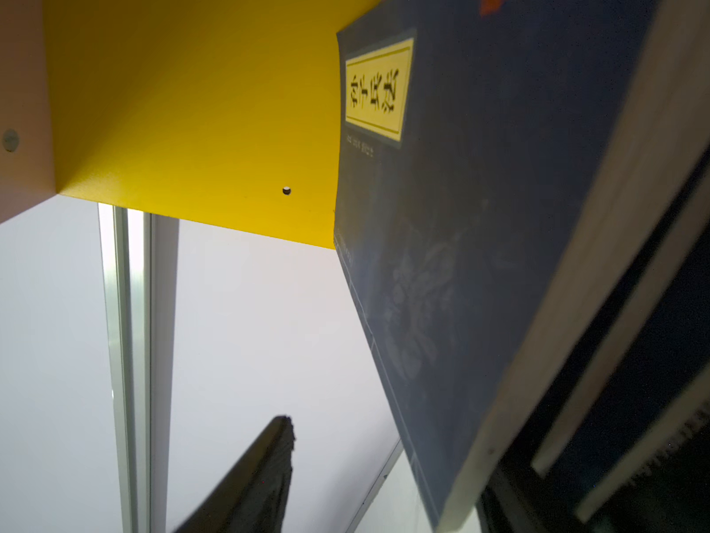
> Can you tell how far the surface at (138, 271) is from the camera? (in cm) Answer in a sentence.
The depth of the surface at (138, 271) is 27.2 cm.
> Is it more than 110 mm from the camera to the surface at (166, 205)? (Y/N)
Y
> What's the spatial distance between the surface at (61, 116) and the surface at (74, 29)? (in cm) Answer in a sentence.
distance from the surface at (61, 116) to the surface at (74, 29) is roughly 4.3 cm
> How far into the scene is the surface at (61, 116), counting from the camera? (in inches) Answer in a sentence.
Measured from the camera, the surface at (61, 116) is 6.9 in away.
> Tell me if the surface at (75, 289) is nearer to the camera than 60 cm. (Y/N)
Y
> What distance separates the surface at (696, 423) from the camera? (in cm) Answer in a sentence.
Relative to the camera, the surface at (696, 423) sits at a depth of 5.8 cm.
